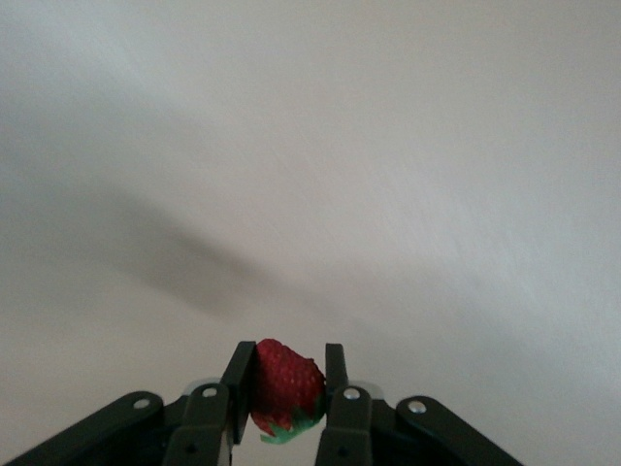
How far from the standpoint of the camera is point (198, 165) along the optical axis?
0.230 metres

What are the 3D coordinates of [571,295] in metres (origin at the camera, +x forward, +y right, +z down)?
(0.265, 0.183, 0.042)

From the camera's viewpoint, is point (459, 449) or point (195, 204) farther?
point (195, 204)

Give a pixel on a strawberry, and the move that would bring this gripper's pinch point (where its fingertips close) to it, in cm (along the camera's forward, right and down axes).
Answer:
(284, 387), offset (-3.2, 0.0, -0.9)

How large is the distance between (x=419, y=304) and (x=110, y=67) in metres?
0.243

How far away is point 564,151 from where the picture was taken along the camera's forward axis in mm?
248

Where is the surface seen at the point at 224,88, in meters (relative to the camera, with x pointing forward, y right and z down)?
(0.225, -0.053, -0.089)

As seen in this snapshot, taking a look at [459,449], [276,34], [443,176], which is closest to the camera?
[459,449]

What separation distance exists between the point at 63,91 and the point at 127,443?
207 mm

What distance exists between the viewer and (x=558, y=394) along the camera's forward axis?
0.277 metres

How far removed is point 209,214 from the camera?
0.235 metres

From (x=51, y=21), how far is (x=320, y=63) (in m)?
0.154

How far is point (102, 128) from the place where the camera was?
0.731ft

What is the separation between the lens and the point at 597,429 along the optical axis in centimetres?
28.5

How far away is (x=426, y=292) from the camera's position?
256mm

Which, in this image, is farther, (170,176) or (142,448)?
(170,176)

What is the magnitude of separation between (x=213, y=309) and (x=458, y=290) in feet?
0.542

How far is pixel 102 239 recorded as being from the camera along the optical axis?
23.2cm
